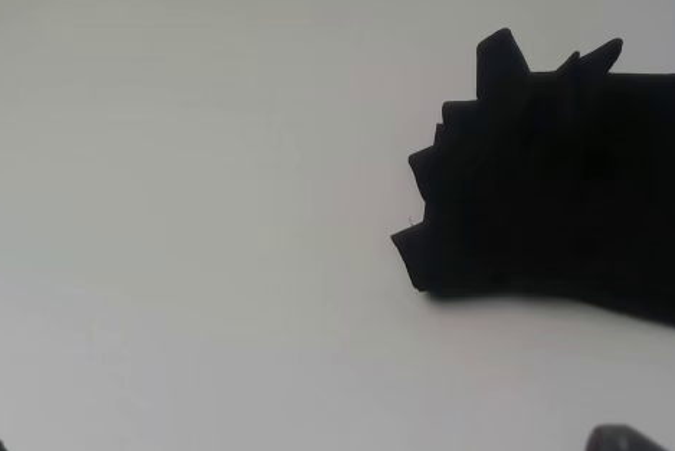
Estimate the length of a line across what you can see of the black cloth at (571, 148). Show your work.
Real span ≈ 13.0 cm
Edge pixels: (554, 295), (583, 56)
Apparent span = √((583 - 554)² + (295 - 56)²) = 241 px
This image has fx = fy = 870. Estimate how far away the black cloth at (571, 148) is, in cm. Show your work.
Depth = focal length · real span / apparent span = 870 · 13.0 / 241 = 46.9 cm
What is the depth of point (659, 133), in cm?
52.0
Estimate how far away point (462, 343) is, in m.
0.45
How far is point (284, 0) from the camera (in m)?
0.63
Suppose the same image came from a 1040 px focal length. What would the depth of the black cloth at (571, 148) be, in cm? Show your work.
Depth = focal length · real span / apparent span = 1040 · 13.0 / 241 = 56.1 cm
